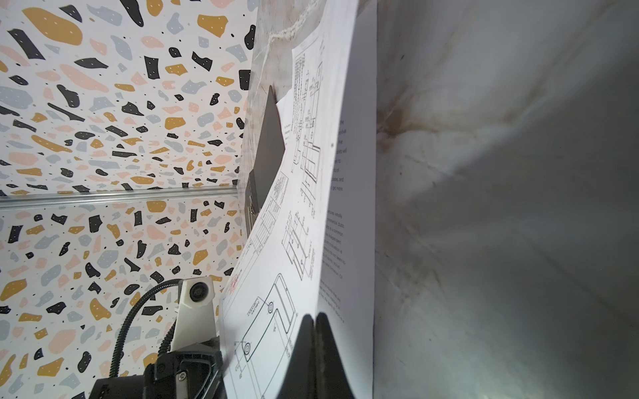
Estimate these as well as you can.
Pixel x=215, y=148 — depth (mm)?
745
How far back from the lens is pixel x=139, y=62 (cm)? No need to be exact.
46
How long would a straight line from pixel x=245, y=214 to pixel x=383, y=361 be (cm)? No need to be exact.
62
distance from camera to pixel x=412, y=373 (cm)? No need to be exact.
11
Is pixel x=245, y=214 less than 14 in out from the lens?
No
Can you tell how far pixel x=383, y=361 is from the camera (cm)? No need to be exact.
13
